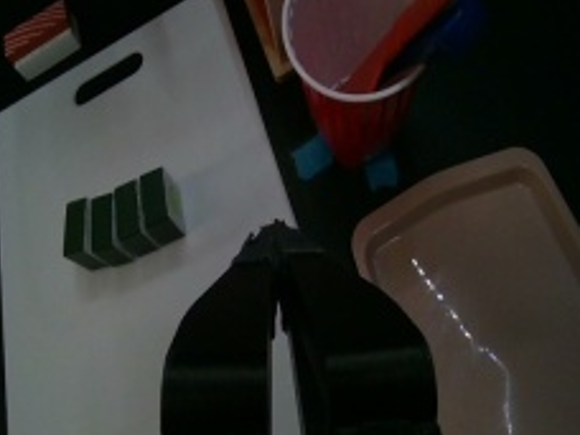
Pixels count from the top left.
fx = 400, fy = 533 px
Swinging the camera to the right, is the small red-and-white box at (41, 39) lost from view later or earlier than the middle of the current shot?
Earlier.
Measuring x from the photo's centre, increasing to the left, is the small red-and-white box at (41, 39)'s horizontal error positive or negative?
Positive.
